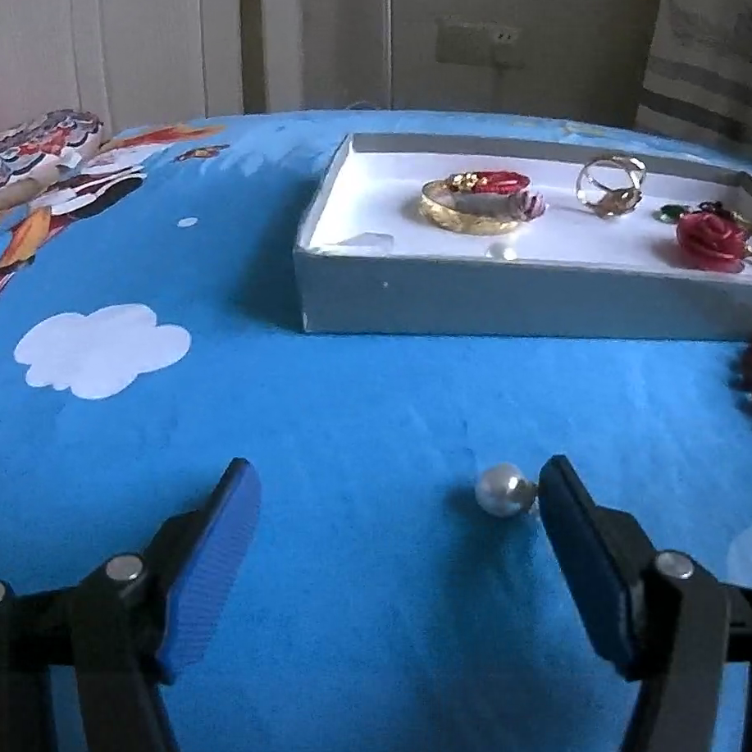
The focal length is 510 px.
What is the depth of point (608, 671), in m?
0.088
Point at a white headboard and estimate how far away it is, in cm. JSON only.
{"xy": [75, 6], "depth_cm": 74.4}
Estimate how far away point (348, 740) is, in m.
0.078
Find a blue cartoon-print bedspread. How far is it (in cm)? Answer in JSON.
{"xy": [321, 392], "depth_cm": 16.2}
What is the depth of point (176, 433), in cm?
14.6
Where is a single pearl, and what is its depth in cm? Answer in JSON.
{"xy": [503, 492], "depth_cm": 12.0}
